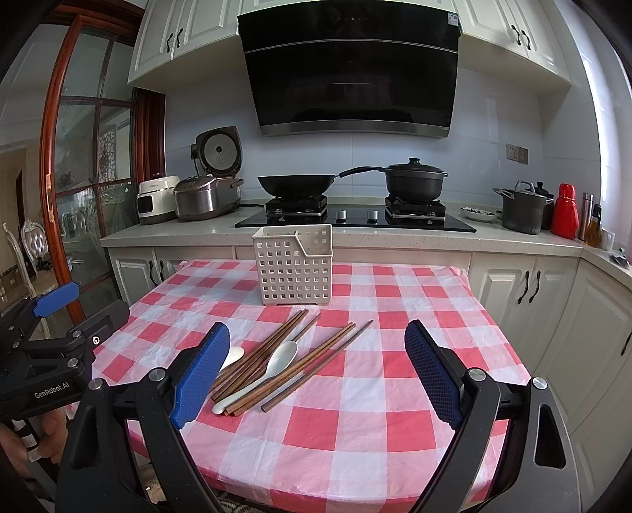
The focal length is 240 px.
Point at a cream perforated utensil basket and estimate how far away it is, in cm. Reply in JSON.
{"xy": [294, 268], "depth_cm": 45.8}
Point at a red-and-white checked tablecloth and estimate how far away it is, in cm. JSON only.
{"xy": [395, 316], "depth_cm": 44.0}
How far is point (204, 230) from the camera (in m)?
0.79
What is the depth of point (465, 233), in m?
0.66
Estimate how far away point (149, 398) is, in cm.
5.6
